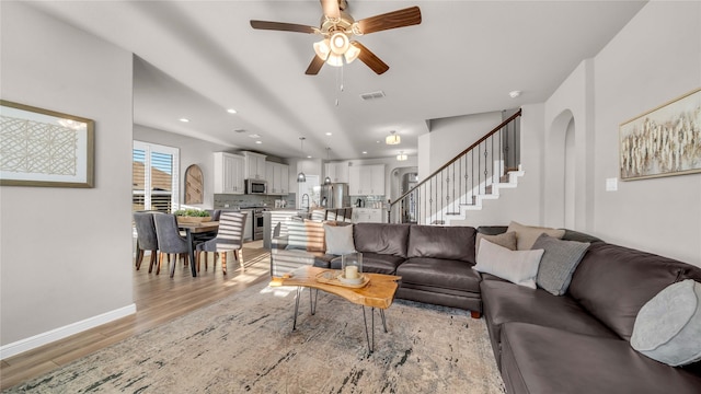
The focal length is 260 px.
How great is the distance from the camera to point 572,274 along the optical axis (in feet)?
6.67

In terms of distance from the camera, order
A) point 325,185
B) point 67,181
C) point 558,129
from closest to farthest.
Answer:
point 67,181
point 558,129
point 325,185

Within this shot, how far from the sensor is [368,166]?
872 centimetres

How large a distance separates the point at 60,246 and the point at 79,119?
3.60 ft

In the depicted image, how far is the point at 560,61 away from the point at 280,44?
2.88 meters

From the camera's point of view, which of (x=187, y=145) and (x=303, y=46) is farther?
(x=187, y=145)

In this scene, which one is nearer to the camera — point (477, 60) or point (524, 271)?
point (524, 271)

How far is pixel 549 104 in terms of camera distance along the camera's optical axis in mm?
3793

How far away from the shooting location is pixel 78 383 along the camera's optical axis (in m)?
1.65

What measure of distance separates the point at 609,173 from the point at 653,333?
1.89 m

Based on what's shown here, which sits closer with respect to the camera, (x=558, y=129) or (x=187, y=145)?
(x=558, y=129)

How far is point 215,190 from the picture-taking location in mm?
6645

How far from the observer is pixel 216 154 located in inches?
262

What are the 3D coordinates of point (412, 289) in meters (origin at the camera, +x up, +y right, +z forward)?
(-0.98, 0.65, 2.79)

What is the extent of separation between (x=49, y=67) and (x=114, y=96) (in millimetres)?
432

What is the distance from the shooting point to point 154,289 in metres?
3.32

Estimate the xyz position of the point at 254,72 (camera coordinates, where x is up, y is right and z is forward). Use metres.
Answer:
(1.40, -1.08, 2.99)

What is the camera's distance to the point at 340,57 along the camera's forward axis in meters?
2.03

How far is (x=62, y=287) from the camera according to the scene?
87.5 inches

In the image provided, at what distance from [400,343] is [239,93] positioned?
11.5ft

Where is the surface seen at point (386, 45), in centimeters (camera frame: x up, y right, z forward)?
(143, 34, 249)

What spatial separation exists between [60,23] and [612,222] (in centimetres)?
511

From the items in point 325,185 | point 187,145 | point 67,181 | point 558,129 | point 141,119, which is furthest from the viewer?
point 325,185
